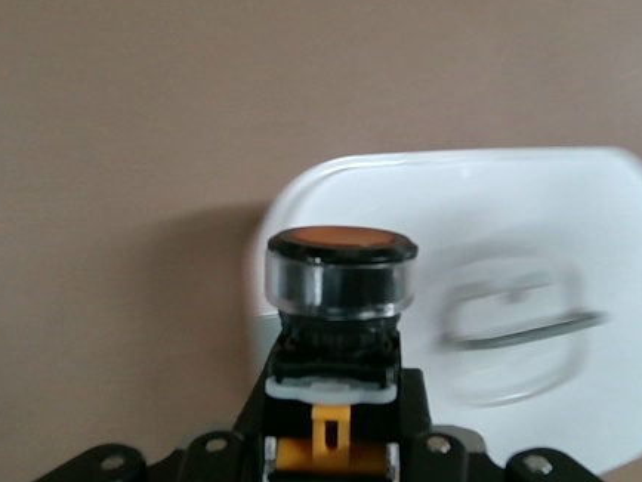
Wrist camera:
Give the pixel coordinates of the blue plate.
Can't see any blue plate.
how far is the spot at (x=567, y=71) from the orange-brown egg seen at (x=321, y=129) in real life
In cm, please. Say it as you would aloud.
Not in view.
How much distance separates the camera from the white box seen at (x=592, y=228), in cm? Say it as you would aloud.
Forty centimetres.
